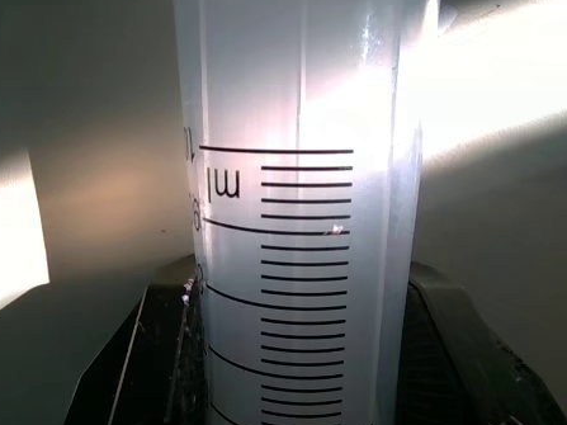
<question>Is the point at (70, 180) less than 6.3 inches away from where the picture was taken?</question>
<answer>yes</answer>
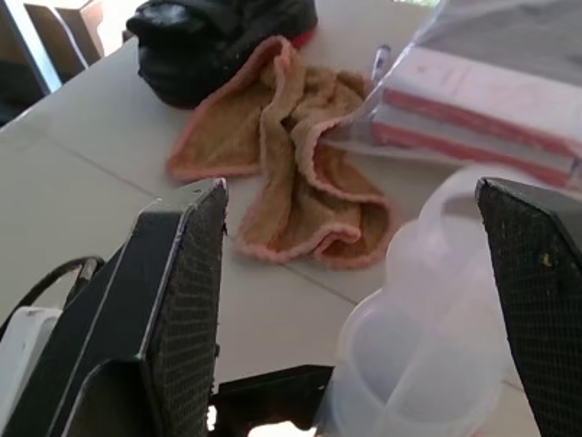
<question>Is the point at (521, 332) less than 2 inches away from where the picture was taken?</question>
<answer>no</answer>
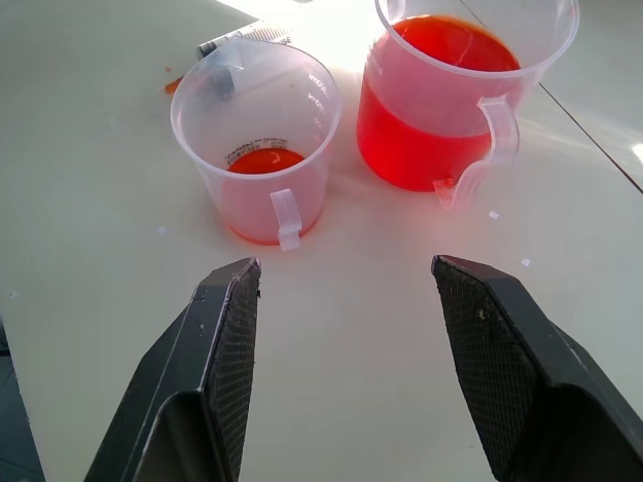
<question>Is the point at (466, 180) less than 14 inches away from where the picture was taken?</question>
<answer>yes</answer>
